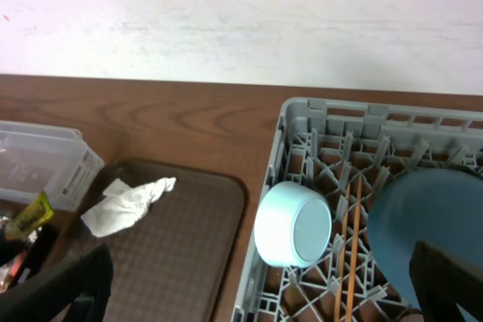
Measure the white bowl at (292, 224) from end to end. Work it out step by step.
Real span: about 10.6 cm
Edges: (291, 264), (294, 182)
Span in pixels = sqrt((294 - 291)^2 + (264 - 182)^2) = 82 px
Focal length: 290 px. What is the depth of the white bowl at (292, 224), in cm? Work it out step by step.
Depth = focal length * real span / span in pixels = 290 * 10.6 / 82 = 37.5 cm
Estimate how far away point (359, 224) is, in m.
0.44
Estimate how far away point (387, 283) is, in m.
0.40
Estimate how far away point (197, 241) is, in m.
0.48
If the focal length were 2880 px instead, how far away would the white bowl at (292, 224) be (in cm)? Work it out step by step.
Depth = focal length * real span / span in pixels = 2880 * 10.6 / 82 = 372.3 cm
